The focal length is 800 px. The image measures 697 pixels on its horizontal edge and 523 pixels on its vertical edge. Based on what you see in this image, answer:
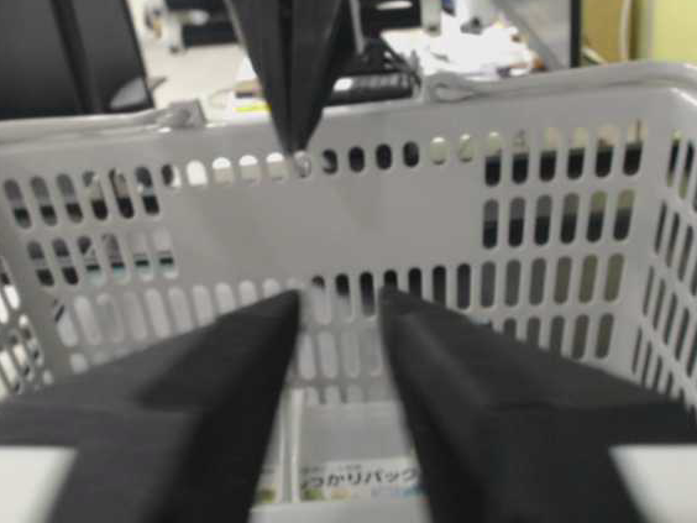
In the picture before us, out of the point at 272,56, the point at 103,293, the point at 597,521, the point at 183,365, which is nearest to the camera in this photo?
the point at 597,521

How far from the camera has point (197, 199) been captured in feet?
1.223

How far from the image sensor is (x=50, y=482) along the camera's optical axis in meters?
0.071

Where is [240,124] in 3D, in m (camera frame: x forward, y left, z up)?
(0.360, 0.048, 0.061)

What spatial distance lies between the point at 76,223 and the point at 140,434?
329 mm

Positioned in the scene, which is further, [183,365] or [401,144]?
[401,144]

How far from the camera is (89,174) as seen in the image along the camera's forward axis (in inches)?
13.91

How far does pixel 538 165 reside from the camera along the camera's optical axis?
37.2cm

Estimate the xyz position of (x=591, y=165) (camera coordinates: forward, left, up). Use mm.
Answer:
(374, -112, 44)

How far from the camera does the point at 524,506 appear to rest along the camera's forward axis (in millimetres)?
76

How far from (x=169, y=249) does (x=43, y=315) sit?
0.091 m

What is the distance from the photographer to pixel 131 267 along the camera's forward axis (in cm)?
39.3

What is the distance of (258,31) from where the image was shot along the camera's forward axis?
11.52 inches

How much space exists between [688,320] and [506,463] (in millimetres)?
305

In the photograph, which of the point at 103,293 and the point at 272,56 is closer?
the point at 272,56

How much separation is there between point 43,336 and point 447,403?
36.2cm

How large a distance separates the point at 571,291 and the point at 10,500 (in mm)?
362

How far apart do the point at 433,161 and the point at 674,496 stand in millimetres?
305

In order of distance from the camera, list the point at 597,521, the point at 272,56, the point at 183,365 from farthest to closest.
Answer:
the point at 272,56, the point at 183,365, the point at 597,521

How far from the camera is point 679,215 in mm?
363

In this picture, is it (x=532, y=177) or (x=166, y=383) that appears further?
(x=532, y=177)

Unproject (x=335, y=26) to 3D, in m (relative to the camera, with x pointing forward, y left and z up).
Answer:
(0.291, 0.005, 0.085)

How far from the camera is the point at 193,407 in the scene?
86 millimetres
